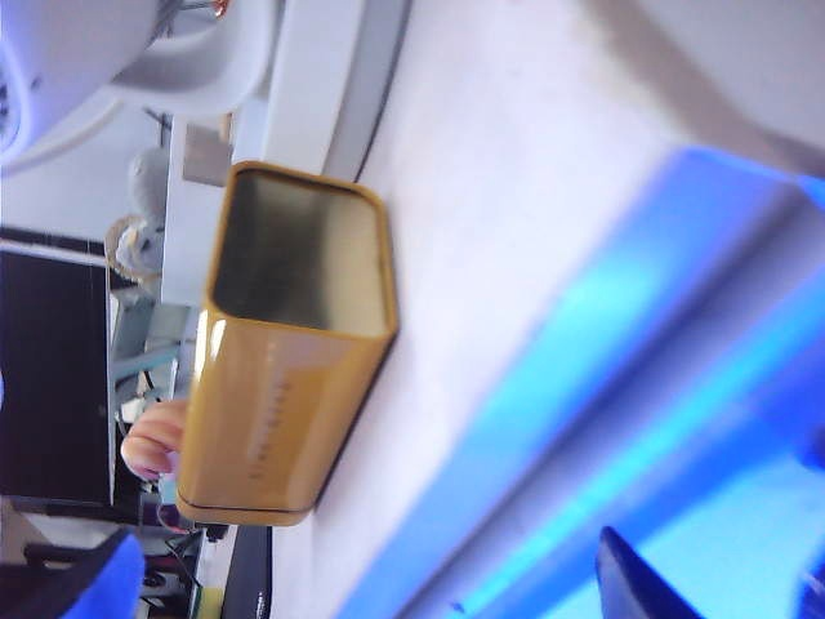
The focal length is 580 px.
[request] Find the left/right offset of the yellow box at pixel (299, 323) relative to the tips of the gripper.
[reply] left by 2.9 centimetres
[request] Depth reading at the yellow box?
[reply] about 17.8 centimetres
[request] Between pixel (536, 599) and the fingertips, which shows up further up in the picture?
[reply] the fingertips
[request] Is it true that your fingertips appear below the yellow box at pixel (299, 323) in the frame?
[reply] yes
